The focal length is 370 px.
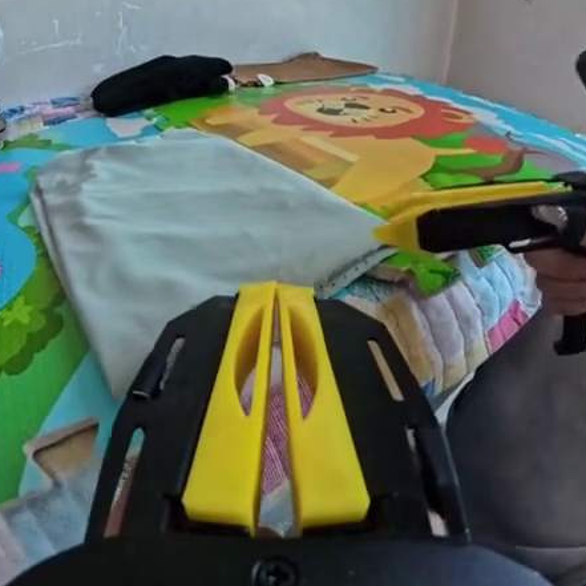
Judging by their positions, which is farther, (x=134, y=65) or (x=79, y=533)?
(x=134, y=65)

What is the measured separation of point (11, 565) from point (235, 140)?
0.609m

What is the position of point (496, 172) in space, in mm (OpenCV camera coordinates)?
(304, -177, 492)

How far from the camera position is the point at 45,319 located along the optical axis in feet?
0.889

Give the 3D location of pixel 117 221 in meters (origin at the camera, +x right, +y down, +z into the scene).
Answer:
(-0.176, -0.071, 0.345)

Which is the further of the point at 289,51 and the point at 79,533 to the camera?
the point at 289,51

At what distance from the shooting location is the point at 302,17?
1267mm

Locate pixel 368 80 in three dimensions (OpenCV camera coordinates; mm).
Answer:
(235, -649, 1022)

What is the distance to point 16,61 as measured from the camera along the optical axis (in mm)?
795

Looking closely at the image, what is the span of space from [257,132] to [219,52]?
854 mm

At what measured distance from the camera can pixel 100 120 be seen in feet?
2.403

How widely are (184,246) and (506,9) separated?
7.217 ft

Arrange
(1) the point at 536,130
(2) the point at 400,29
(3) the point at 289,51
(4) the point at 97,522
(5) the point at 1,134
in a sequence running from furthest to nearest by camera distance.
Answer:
(2) the point at 400,29 → (3) the point at 289,51 → (1) the point at 536,130 → (5) the point at 1,134 → (4) the point at 97,522

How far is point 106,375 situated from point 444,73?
2465 millimetres

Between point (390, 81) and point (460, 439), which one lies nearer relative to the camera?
point (460, 439)

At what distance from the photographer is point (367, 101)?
2.593 feet

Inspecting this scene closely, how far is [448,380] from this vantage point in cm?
34.6

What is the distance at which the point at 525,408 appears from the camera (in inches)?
16.47

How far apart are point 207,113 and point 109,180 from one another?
39.8 cm

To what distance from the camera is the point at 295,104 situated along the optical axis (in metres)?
0.774

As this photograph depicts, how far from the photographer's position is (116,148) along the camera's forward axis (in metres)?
0.456

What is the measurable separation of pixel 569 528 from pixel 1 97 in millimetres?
1572

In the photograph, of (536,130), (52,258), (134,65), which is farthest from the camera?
(134,65)
